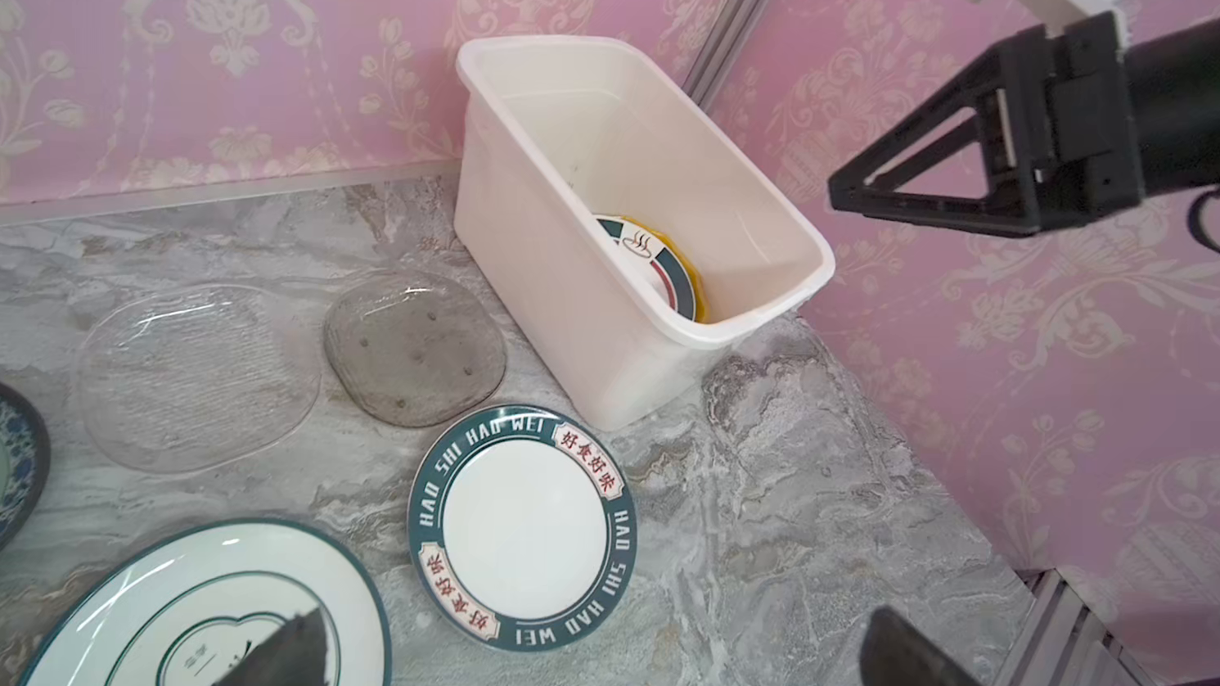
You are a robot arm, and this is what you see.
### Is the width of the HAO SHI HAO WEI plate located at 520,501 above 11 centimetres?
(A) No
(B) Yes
(B)

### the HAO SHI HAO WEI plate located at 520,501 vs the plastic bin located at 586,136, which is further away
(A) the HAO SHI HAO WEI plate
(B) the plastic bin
(B)

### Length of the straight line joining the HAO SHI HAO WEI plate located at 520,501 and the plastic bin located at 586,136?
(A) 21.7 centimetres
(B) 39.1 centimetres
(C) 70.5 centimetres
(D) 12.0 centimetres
(B)

